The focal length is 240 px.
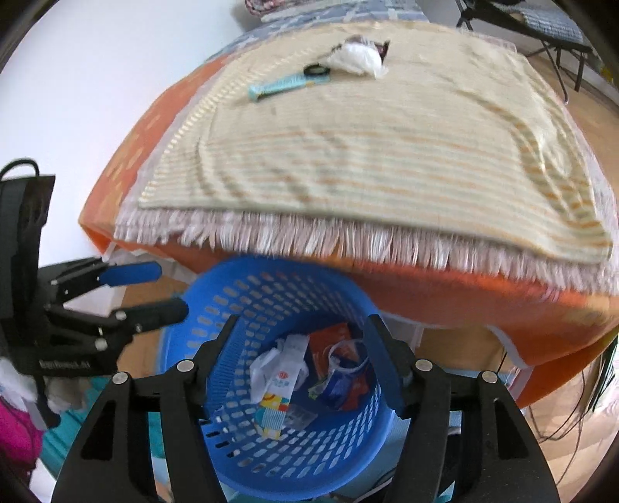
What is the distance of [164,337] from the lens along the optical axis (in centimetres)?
23.0

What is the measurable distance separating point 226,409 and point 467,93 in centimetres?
47.0

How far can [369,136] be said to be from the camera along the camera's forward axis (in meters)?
0.166

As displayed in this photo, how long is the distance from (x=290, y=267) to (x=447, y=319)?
0.174 metres

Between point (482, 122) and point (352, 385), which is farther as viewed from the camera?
point (352, 385)

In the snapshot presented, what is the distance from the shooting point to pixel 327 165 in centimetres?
16.7

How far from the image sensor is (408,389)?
0.065 metres

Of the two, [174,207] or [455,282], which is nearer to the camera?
[455,282]

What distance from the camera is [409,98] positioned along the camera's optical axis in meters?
0.170

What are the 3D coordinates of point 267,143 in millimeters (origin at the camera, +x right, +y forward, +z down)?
(-34, 202, -106)

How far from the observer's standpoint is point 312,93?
214mm

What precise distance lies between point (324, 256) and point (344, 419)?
0.986 ft

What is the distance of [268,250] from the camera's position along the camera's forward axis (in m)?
0.164

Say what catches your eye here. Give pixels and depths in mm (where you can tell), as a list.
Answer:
- white wall [77,97]
- black ring-shaped lid [316,70]
- crumpled white bag [357,58]: 181 mm
- table [484,305]: 137 mm
- light-blue wrapper [286,82]: 230 mm
- blue perforated basket [267,294]: 303 mm

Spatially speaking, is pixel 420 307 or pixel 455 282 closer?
pixel 455 282

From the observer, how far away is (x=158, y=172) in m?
0.261

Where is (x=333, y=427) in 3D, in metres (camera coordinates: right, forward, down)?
(0.044, 0.293, 0.257)
